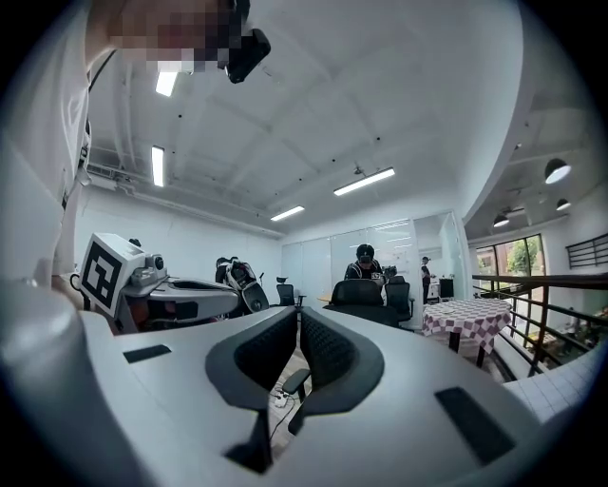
From the camera, how far is pixel 366,187?
A) 11.5 ft B) 33.7 ft C) 19.7 ft D) 6.8 ft
Answer: A)
Check which of pixel 351,198 and pixel 217,134 is farther from the camera.
A) pixel 217,134 B) pixel 351,198
Answer: B)
How far off is pixel 238,152 from pixel 411,234?
A) 19.5 ft B) 9.5 ft C) 13.6 ft D) 27.9 ft
Answer: C)
depth of pixel 238,152
A) 4.3 ft B) 1.0 ft C) 8.9 ft D) 2.1 ft
Answer: C)
From this vantage point, how far off is pixel 379,223?
A) 10.6 ft B) 3.5 ft C) 6.1 ft
Answer: A)
Camera-wise, pixel 411,234 or pixel 359,112, which is closer?
A) pixel 411,234 B) pixel 359,112
Answer: B)
How much distance lies between pixel 366,187 and pixel 217,134, point to point?
A) 3.3 ft B) 6.3 ft C) 12.0 ft
Answer: C)
